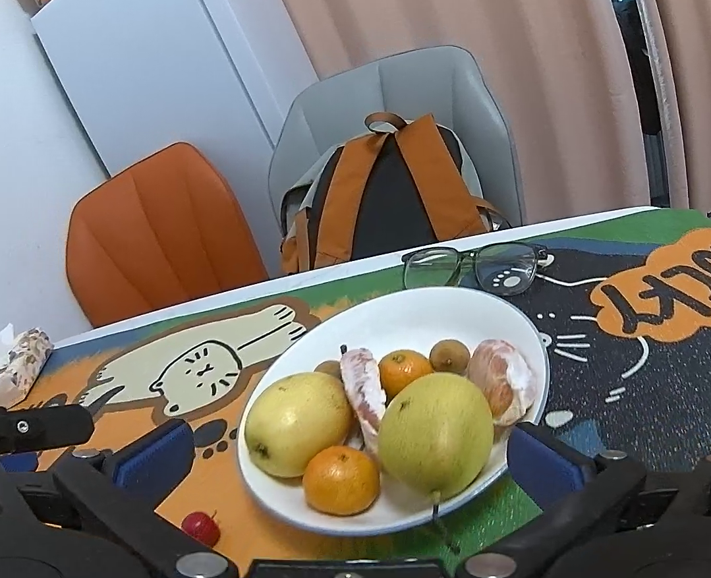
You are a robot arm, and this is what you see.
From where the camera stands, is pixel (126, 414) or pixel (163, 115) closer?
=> pixel (126, 414)
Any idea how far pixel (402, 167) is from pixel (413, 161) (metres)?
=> 0.022 metres
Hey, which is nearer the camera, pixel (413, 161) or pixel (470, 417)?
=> pixel (470, 417)
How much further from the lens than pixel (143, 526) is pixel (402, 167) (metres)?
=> 0.687 metres
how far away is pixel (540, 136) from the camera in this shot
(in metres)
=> 1.420 metres
